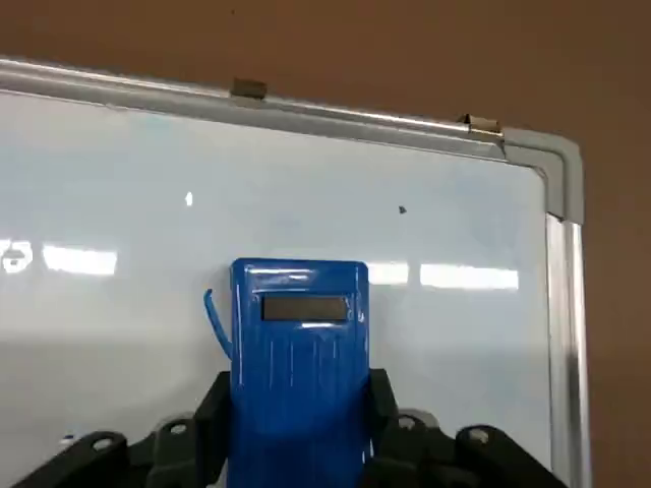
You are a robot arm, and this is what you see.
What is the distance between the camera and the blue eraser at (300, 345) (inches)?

5.3

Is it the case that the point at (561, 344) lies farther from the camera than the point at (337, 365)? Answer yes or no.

Yes

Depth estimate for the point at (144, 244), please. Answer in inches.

6.7

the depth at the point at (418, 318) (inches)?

7.1

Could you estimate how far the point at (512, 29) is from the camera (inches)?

9.0

